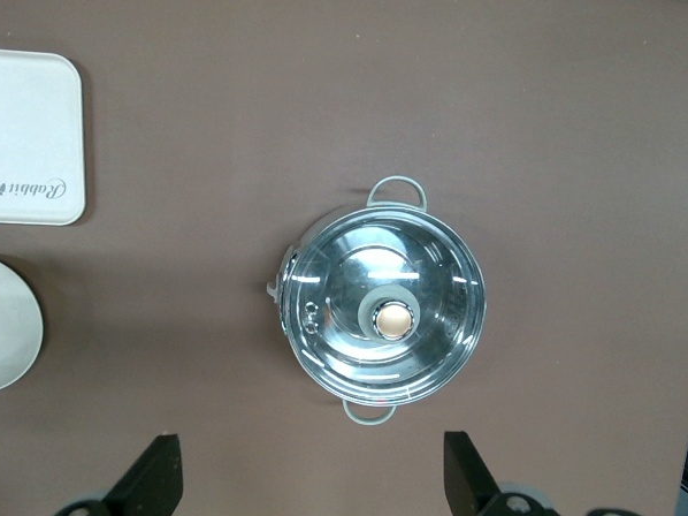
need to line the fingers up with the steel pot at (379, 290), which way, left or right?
Right
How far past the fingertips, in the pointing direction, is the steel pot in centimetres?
About 33.2 cm
